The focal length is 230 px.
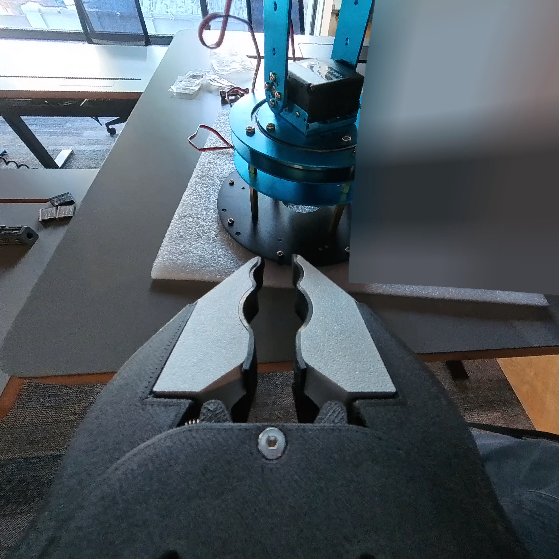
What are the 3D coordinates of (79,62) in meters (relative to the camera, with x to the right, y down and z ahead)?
(-1.173, -1.267, 1.374)

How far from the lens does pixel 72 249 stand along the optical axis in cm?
19.5

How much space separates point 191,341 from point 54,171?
3.567ft

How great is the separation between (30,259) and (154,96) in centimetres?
54.6

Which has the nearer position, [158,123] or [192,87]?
[158,123]

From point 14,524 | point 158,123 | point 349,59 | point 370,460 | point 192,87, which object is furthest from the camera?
point 14,524

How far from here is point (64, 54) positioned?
1435 mm

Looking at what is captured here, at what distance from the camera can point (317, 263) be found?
0.186m

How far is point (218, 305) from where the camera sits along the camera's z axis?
9.5 centimetres

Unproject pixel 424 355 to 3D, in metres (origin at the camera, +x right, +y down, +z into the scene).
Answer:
(0.102, 0.053, 0.165)

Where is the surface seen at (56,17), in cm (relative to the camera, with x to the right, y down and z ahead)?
(-234.2, -275.6, 247.1)

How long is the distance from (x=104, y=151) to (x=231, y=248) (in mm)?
2539

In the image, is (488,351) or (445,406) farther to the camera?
(488,351)

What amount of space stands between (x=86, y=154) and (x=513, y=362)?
3256 millimetres

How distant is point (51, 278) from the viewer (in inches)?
7.07

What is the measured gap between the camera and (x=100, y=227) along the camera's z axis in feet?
0.687

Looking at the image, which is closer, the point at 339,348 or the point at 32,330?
the point at 339,348

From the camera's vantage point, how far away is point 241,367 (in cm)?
7.0

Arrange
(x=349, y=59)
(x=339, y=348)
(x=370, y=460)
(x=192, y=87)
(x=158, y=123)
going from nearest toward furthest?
(x=370, y=460)
(x=339, y=348)
(x=349, y=59)
(x=158, y=123)
(x=192, y=87)

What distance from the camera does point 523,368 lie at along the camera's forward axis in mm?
1186

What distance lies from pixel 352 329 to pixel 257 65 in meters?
0.525

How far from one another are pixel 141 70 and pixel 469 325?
76.48 inches

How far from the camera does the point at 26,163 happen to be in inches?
74.28
